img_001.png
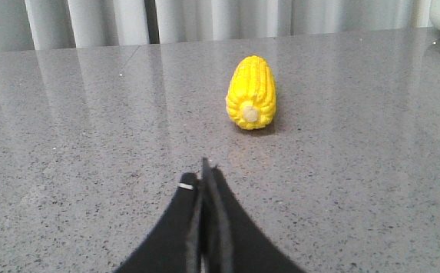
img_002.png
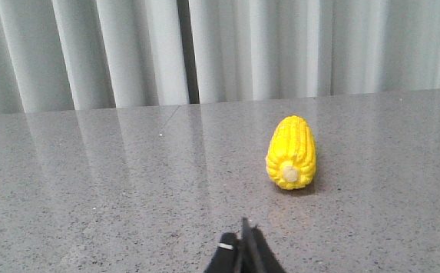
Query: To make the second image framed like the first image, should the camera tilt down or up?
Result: down
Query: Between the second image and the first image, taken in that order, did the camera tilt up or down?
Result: down
